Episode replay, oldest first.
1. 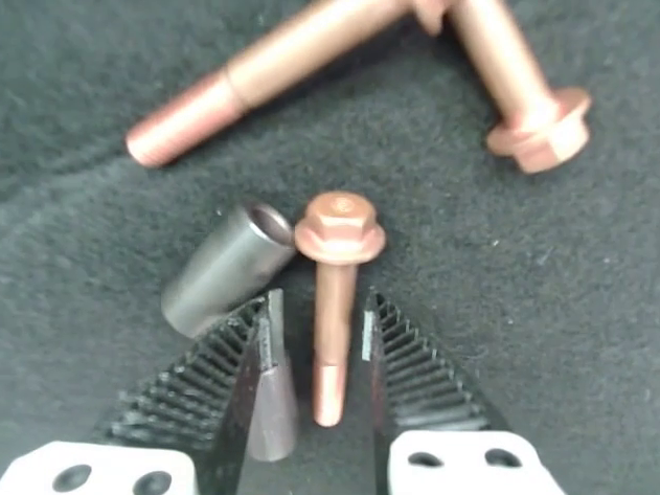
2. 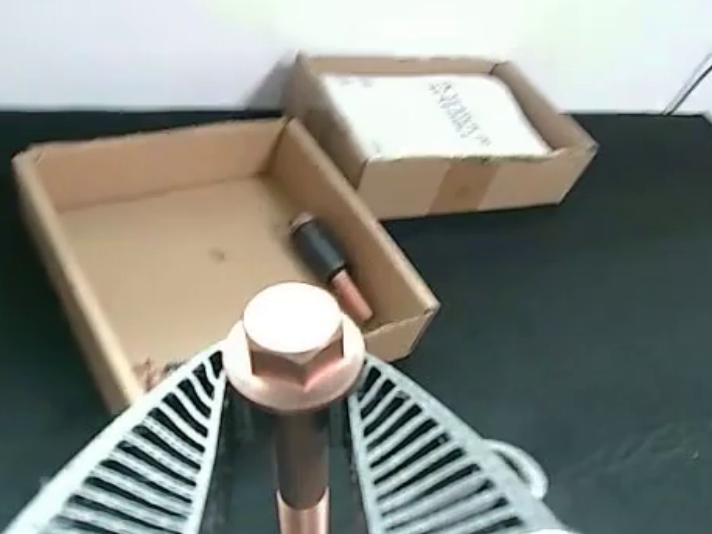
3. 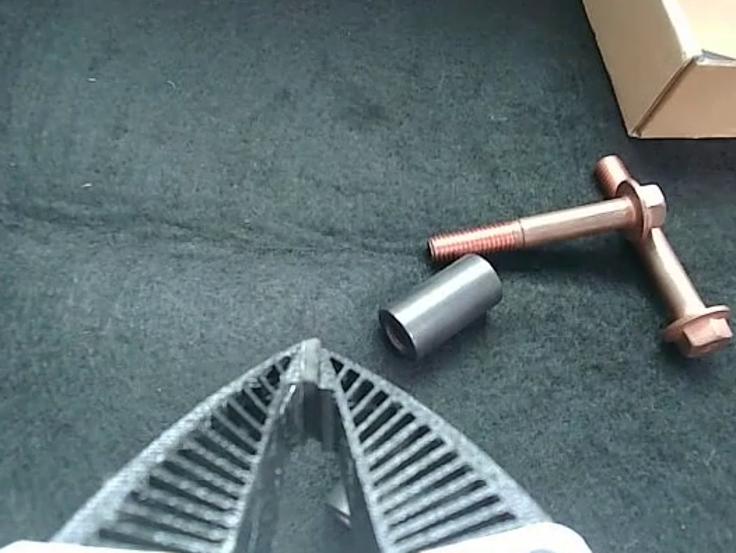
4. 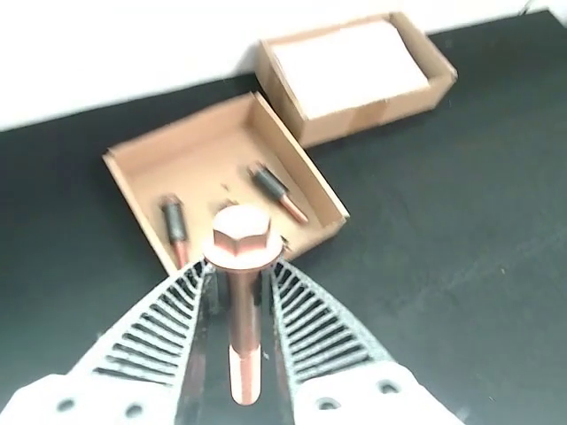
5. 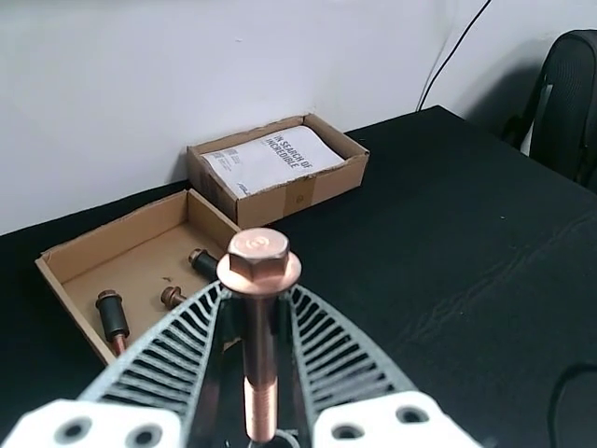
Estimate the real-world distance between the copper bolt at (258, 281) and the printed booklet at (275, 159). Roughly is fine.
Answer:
43cm
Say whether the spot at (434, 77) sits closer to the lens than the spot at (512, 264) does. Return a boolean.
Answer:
False
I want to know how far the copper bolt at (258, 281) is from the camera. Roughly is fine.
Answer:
12cm
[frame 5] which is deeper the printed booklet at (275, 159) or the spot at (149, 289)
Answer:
The printed booklet at (275, 159)
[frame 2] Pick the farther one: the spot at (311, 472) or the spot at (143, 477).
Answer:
The spot at (311, 472)
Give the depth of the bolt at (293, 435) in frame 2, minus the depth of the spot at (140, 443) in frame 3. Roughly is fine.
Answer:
-4cm
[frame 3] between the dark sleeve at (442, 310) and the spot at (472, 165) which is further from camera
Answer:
The spot at (472, 165)
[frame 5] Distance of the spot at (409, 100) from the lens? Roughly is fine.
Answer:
74cm
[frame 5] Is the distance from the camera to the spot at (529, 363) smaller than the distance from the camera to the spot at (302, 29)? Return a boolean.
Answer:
True
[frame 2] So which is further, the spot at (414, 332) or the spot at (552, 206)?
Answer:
The spot at (552, 206)
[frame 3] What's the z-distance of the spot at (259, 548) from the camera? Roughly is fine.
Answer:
10cm
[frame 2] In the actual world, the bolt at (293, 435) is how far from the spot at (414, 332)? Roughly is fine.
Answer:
30cm
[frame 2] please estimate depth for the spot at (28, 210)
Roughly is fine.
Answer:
39cm
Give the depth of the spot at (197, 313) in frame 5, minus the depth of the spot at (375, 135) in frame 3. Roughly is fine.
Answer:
-10cm
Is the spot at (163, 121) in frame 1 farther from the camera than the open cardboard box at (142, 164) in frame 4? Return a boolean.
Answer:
False
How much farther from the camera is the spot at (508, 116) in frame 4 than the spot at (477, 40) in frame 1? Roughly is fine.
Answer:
43cm
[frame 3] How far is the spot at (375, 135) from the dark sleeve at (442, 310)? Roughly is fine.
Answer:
7cm
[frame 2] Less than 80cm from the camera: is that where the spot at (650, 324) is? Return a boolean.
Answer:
True
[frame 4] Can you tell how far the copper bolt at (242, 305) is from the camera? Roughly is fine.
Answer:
13cm
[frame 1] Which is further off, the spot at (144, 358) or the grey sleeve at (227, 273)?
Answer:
The spot at (144, 358)
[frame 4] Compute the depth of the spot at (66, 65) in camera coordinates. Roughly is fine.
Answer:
40cm
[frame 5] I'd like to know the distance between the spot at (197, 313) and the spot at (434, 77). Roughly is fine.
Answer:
73cm
